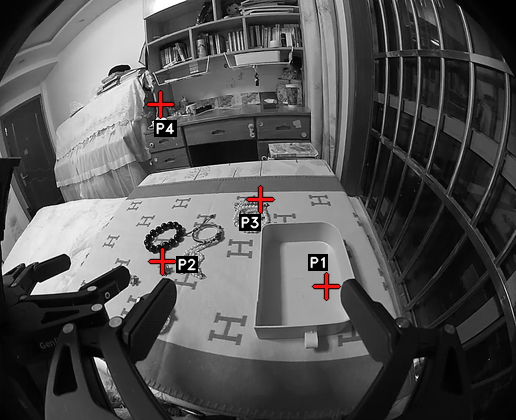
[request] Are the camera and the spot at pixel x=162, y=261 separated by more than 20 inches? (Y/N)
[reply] N.
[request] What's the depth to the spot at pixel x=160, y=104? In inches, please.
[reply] 50.2 inches.
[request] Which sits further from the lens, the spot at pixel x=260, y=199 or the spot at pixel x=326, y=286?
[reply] The spot at pixel x=260, y=199.
